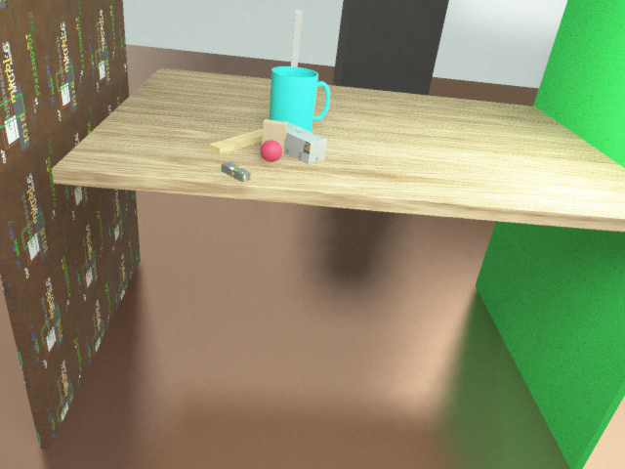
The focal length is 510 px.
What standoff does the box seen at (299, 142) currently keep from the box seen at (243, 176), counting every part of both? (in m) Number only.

0.142

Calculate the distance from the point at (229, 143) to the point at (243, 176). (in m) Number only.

0.158

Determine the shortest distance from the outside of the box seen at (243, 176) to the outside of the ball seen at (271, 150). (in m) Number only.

0.070

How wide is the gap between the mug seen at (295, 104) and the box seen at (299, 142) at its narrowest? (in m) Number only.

0.023

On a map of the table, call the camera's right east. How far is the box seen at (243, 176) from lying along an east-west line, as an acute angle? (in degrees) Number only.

42

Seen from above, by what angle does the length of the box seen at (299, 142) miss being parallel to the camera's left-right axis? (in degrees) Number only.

46

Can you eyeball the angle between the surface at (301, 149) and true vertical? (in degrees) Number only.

0

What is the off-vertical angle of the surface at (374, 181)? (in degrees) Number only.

90

